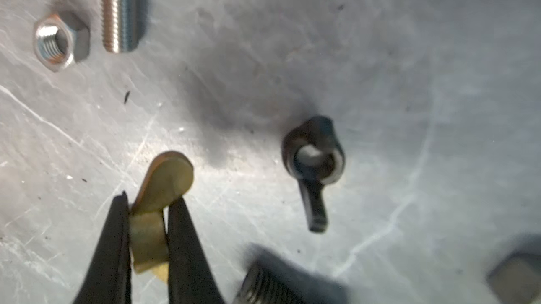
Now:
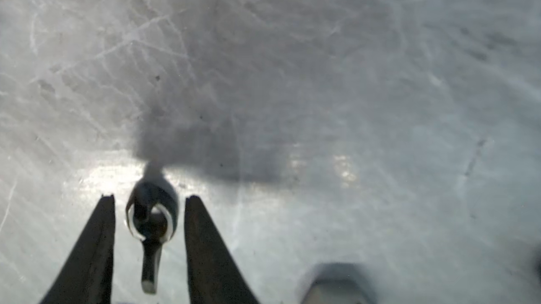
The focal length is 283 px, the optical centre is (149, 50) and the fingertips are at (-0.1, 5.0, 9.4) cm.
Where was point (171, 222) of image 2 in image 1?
[340, 165]
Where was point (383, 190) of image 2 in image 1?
out of view
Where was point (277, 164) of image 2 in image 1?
[486, 113]
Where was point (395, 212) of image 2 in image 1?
out of view
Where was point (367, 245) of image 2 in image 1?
out of view
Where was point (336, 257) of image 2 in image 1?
out of view
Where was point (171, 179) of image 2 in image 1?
[338, 120]
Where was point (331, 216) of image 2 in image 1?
out of view
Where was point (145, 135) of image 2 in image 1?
[314, 71]
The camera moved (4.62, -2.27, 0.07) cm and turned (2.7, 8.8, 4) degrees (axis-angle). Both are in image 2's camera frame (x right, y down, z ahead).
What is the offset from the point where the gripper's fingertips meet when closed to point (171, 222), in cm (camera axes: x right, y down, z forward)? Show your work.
In image 1: (340, 165)
Lens distortion: small
With the camera's turn undone = (340, 165) rotated by (-2.7, -8.8, -4) degrees = (292, 159)
Shift in x = 292 - 171 = 121 px
Pixels from centre = 292 - 149 = 143 px
Depth = (focal length * move right - pixels from centre * move ahead) / shift = (283 * 4.62 - 143 * 0.07) / 121 = (1307.46 - 10.01) / 121 = 1297.45 / 121 = 10.7 cm
Right of the camera ~ 0.8 cm
Down from the camera ~ 6.1 cm
Offset = (right, down, depth) - fingertips = (0.8, 6.1, 10.7) - (-0.1, 5.0, 9.4) = (0.9, 1.1, 1.3) cm
Between the fingers? maybe
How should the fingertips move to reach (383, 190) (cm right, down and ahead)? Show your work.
In image 1: out of view, so can't triangulate
Depth by eye ~ 9.7 cm
Right of the camera ~ 8.0 cm
Down from the camera ~ 4.5 cm
Offset = (right, down, depth) - fingertips = (8.0, 4.5, 9.7) - (-0.1, 5.0, 9.4) = (8.1, -0.5, 0.3) cm
Between the fingers? no
